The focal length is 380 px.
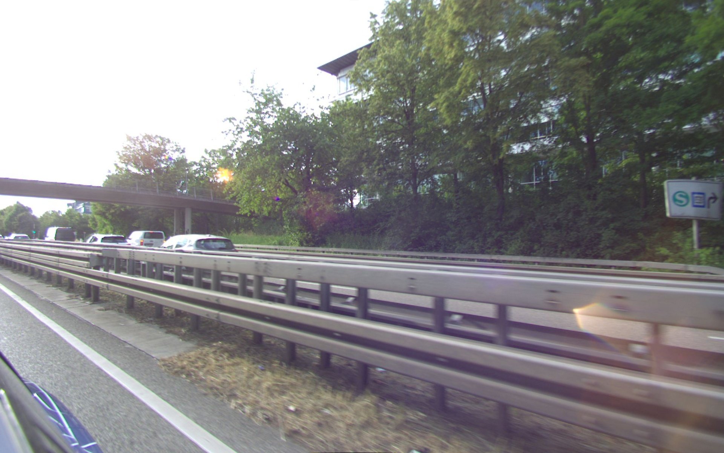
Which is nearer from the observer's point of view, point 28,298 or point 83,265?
point 83,265

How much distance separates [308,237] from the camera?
25.5 metres

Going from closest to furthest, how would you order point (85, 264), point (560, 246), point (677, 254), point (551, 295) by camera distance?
1. point (85, 264)
2. point (551, 295)
3. point (677, 254)
4. point (560, 246)

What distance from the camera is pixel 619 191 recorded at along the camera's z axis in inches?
538

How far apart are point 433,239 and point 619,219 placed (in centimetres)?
774

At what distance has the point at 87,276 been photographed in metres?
8.03

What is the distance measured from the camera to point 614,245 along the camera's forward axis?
43.6 ft

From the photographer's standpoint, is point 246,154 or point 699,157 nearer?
point 699,157

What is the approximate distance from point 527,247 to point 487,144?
4645mm

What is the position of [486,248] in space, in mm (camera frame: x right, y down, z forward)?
(5809, 1011, 16786)

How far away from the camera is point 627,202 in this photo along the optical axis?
1372 centimetres

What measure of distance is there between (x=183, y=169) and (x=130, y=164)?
595cm

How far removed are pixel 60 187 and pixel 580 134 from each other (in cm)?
3780

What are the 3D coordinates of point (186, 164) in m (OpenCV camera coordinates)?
(-23.51, -8.13, 52.02)

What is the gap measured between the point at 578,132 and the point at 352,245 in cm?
1343

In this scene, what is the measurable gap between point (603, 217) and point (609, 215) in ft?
0.96

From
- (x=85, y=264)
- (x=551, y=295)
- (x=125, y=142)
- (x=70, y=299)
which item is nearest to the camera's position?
(x=85, y=264)

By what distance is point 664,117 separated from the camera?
1125cm

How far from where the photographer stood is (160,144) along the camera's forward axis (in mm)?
47305

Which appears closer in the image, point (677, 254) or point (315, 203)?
point (677, 254)

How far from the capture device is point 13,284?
444 inches

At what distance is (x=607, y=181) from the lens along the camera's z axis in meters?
13.5

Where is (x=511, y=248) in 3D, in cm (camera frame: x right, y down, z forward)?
(656, 98, 1593)
